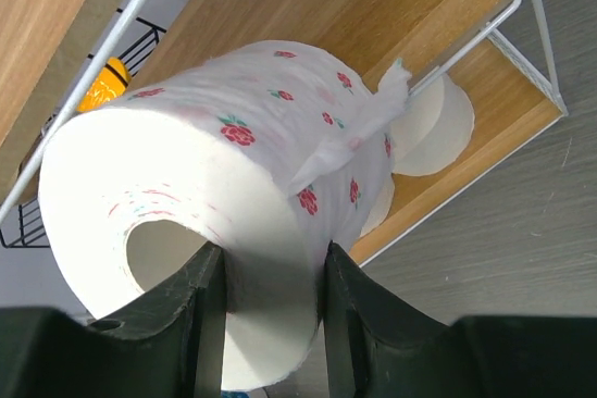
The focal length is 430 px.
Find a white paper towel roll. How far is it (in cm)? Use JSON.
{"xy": [432, 133], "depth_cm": 35.8}
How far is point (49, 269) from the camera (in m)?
0.866
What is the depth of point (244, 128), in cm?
11.8
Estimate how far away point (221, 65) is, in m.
0.153
